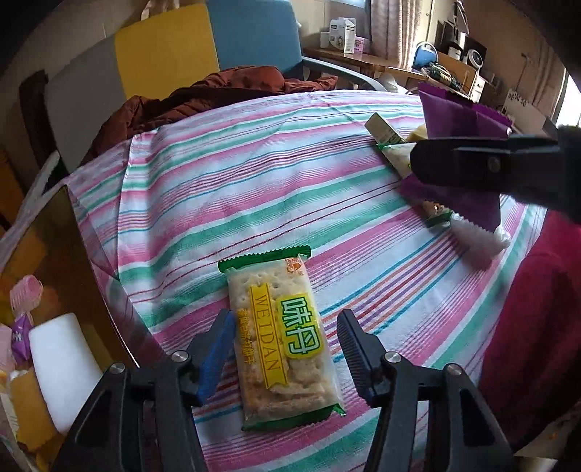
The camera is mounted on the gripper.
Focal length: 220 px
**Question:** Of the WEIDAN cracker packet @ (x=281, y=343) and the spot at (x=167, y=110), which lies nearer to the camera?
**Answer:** The WEIDAN cracker packet @ (x=281, y=343)

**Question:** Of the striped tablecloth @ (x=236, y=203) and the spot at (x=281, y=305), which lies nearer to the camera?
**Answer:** The spot at (x=281, y=305)

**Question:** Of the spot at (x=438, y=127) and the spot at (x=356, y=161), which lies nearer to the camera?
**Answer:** The spot at (x=438, y=127)

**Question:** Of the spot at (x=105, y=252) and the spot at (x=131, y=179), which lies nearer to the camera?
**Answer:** The spot at (x=105, y=252)

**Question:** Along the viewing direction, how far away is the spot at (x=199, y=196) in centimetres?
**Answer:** 20.1 centimetres

